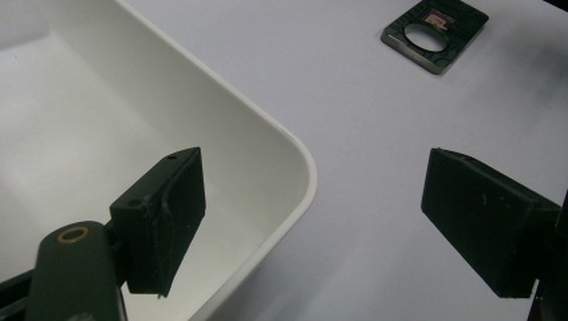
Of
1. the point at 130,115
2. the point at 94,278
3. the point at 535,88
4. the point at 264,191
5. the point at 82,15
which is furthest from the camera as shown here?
the point at 535,88

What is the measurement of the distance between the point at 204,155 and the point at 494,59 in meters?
0.358

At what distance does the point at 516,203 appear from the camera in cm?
6.7

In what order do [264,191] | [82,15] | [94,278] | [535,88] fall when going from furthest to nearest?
[535,88]
[82,15]
[264,191]
[94,278]

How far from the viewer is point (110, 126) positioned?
0.687 ft

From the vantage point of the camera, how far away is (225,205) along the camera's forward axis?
0.193 m

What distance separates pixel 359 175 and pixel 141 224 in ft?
0.603

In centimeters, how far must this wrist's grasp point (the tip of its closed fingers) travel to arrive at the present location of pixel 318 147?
12.2

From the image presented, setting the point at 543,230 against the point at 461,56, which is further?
the point at 461,56

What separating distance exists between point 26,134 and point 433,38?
394mm

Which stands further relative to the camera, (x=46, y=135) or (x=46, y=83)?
(x=46, y=83)

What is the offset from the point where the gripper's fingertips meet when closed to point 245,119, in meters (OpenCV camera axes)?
(-0.026, -0.019, 0.011)

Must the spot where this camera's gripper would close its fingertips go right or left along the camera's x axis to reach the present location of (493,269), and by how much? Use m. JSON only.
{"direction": "right", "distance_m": 0.044}

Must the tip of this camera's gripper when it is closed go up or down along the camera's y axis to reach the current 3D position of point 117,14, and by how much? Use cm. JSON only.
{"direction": "up", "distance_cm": 7.6}

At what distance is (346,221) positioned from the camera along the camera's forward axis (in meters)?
0.203

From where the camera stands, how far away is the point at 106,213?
17.8 cm

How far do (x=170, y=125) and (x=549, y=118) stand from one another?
36.6cm

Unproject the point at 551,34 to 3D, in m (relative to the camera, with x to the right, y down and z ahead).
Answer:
(0.361, -0.171, 0.391)

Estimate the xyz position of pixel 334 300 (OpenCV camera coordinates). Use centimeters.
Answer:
(3.0, 8.4, 17.4)

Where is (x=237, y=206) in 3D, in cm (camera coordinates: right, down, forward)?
(-3.1, 3.0, 19.2)

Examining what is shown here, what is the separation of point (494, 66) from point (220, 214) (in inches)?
13.80

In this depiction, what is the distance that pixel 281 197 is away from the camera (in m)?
0.141

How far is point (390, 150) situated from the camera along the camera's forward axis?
24.3 centimetres

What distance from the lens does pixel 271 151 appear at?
12.4 cm

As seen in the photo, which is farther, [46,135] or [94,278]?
[46,135]

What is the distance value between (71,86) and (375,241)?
253 millimetres

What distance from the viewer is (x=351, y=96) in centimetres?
26.9
